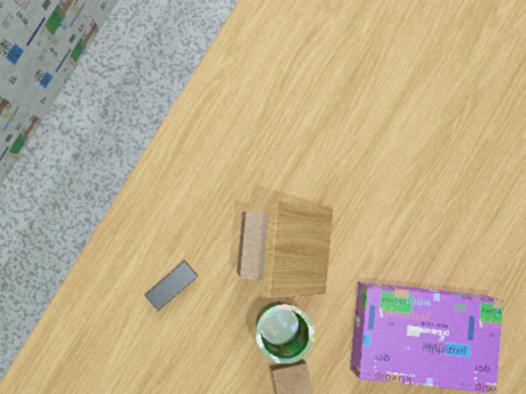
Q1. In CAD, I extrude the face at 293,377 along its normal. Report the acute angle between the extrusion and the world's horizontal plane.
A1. 90°

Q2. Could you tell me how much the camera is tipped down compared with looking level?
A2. 85°

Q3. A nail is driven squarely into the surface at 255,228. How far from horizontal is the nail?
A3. 90°

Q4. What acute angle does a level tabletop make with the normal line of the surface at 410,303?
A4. 90°

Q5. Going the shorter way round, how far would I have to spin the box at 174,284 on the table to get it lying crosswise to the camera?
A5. 41°

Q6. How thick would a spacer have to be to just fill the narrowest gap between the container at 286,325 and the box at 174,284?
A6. 72 mm

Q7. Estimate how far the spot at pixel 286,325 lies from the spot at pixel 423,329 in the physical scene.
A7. 133 mm

